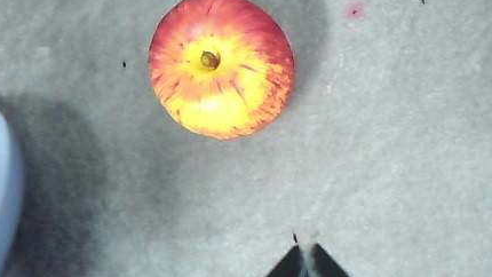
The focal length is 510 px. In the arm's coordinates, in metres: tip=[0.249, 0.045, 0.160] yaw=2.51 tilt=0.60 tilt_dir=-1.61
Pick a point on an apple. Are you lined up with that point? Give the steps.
Apple: at (222, 62)
Where the gripper would land if lowered vertically: (409, 240)
Offset right in the picture ≈ -0.080 m
Offset up in the picture ≈ 0.088 m
Picture right, in the arm's axes = (cos(yaw), sin(yaw)) = (cos(2.51), sin(2.51)) = (-0.807, 0.590)
Picture up, in the arm's axes = (-sin(yaw), cos(yaw)) = (-0.590, -0.807)
Move = offset right × picture right + offset up × picture up = -0.080 × (-0.807, 0.590) + 0.088 × (-0.590, -0.807) = (0.013, -0.118) m
Goal = tip + move = (0.249, 0.045) + (0.013, -0.118) = (0.262, -0.073) m
Length of the move = √(0.013² + (-0.118)²) = 0.119 m
Lined up (within 0.02 m)? 0.119 ≥ 0.02, so no
